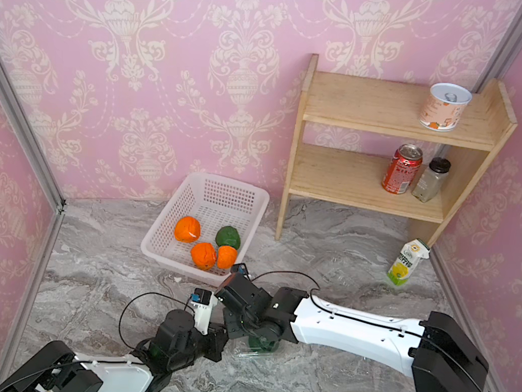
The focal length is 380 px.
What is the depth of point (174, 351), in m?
0.698
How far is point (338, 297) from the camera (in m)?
1.017
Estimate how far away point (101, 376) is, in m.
0.517
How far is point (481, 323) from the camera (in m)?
0.981
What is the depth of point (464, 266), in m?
1.050
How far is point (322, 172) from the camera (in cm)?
99.9
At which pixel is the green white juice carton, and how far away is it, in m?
(412, 253), 0.935 m
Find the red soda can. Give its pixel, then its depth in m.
(398, 175), 0.898 m
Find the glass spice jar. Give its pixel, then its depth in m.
(427, 188), 0.898 m
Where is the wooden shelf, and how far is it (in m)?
(402, 181), 0.904 m
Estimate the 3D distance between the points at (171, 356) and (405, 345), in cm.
40.0
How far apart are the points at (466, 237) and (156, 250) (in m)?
0.860
